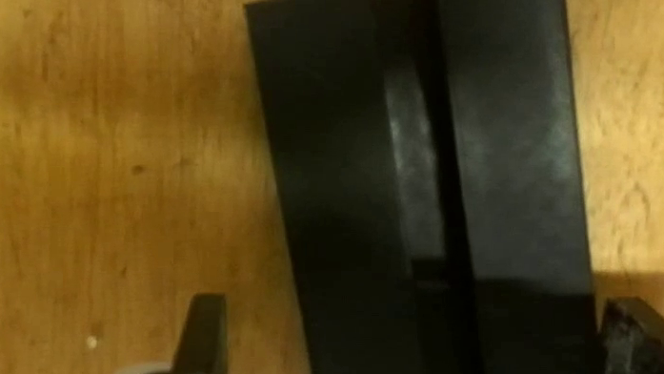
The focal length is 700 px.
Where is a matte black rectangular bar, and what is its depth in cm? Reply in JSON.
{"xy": [502, 8], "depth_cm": 13.9}
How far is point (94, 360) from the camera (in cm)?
17.3
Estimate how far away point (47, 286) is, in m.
0.169
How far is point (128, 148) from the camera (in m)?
0.162
